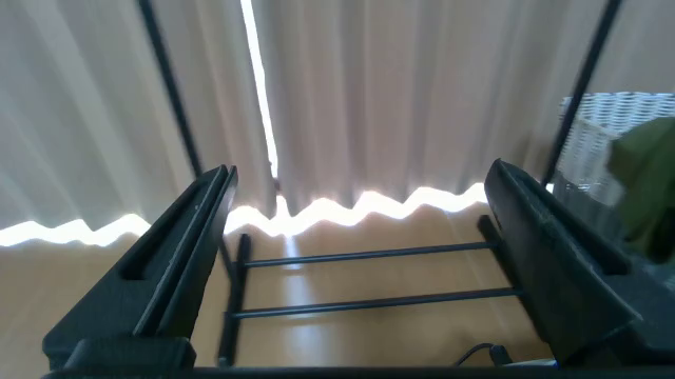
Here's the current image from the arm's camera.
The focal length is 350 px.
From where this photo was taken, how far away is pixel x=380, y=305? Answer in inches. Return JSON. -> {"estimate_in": 33.9}
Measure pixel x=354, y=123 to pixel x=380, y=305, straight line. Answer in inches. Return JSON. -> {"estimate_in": 19.4}
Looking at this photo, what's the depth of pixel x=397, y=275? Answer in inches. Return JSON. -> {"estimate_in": 37.0}
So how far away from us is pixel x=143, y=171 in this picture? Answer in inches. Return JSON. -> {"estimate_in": 39.6}
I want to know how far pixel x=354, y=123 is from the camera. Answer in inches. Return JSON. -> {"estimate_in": 38.0}
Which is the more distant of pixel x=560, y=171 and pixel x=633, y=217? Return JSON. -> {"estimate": "pixel x=560, y=171"}
